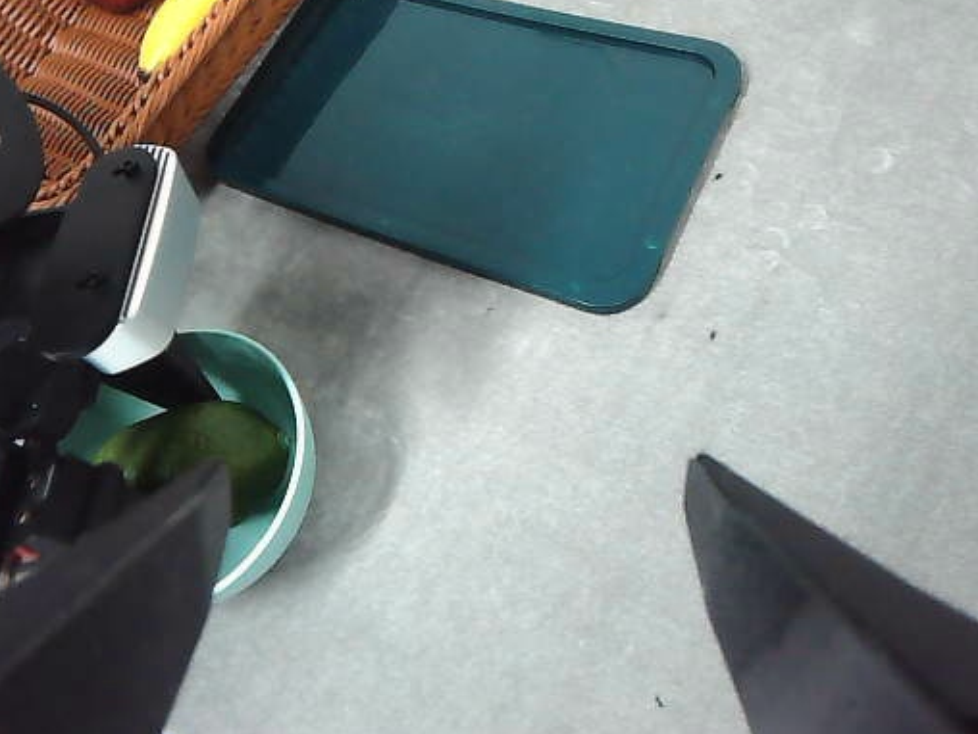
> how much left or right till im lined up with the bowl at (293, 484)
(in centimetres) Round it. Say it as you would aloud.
left by six centimetres
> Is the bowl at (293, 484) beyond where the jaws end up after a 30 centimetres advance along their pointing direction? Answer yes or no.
no
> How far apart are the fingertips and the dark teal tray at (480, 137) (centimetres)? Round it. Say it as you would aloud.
thirty-six centimetres
